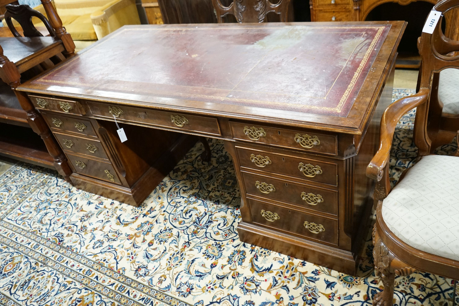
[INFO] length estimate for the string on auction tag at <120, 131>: 12 cm
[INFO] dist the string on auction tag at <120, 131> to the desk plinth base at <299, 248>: 90 cm
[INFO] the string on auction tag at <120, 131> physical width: 3 cm
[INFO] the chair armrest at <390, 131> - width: 5 cm
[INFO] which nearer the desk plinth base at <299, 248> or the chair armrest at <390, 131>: the chair armrest
